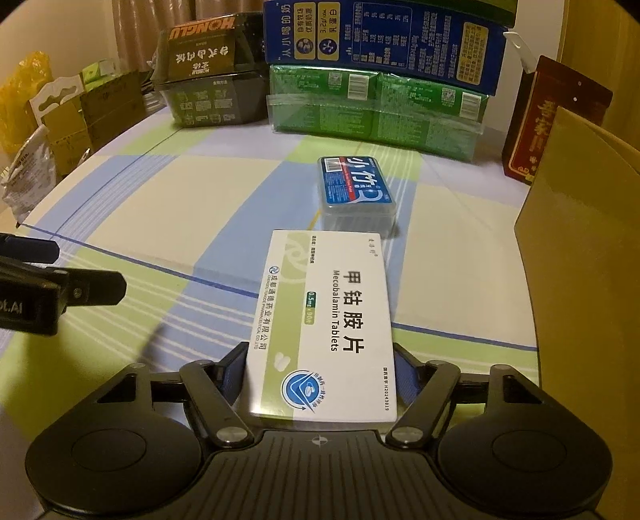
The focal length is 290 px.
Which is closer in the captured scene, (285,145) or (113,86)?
(285,145)

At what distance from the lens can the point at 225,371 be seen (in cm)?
10.3

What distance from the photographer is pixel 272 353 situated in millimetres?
127

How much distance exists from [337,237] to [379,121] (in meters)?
0.216

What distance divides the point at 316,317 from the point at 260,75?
35.4 centimetres

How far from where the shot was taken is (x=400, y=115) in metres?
0.301

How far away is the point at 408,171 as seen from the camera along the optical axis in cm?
29.9

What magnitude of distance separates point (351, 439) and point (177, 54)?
18.18 inches

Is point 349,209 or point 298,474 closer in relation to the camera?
point 298,474

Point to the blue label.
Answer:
(356, 192)

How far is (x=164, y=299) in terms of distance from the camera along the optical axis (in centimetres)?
19.1

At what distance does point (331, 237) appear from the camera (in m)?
0.186

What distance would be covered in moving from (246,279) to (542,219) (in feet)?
0.745

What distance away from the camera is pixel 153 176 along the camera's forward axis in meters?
0.304

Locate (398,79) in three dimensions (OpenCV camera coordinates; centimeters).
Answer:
(8.9, -22.4, 27.6)

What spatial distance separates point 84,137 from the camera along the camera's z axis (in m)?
0.724

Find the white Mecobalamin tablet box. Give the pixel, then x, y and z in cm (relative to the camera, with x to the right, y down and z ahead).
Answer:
(326, 324), at (0.4, 2.1, 13.6)

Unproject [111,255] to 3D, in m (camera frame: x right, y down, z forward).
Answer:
(-0.183, -0.020, 0.219)

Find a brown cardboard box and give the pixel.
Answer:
[588, 248]

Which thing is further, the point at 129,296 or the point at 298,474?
the point at 129,296
